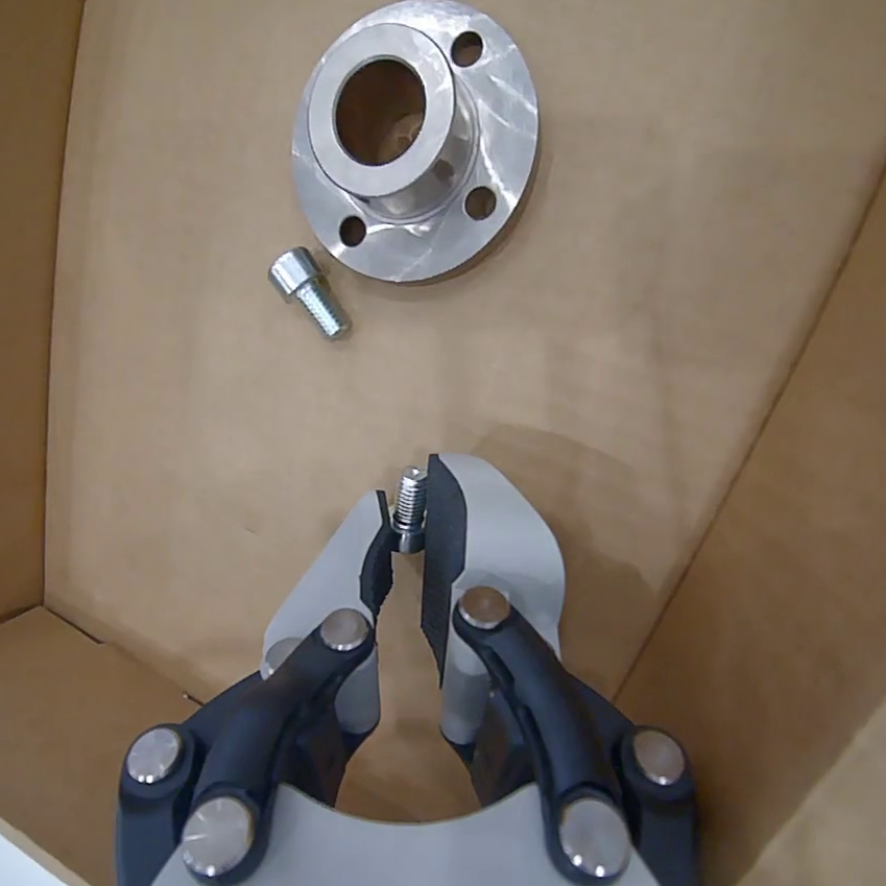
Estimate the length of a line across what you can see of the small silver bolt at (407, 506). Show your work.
Actual size ≈ 2.0 cm
Edge pixels: (405, 553), (410, 467)
Size in the image = √((410 − 405)² + (553 − 467)²) = 86 px
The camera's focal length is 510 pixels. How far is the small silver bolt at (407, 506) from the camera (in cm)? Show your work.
Depth = focal length × actual size / size in the image = 510 × 2.0 / 86 = 11.9 cm
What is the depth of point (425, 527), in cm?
11.3
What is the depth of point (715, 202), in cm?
8.9
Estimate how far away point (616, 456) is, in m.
0.108
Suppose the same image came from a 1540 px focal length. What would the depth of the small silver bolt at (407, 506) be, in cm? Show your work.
Depth = focal length × actual size / size in the image = 1540 × 2.0 / 86 = 35.8 cm
